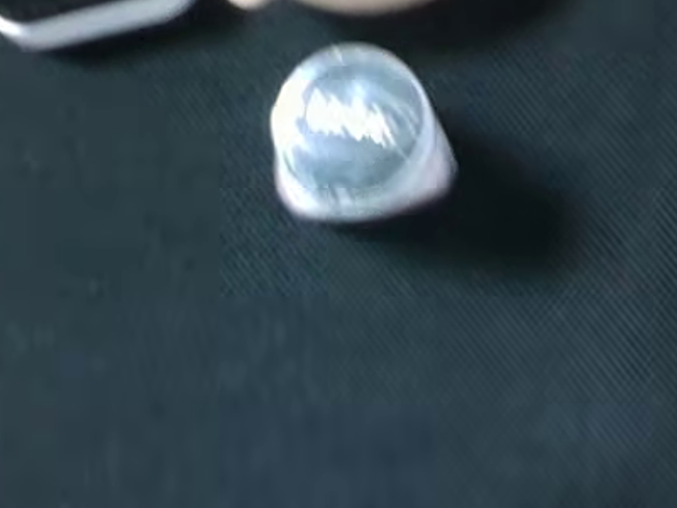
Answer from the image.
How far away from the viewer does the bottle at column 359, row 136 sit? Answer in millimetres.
211
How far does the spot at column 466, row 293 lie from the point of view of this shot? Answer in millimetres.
287
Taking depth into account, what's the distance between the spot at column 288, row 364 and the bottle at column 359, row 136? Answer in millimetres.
98
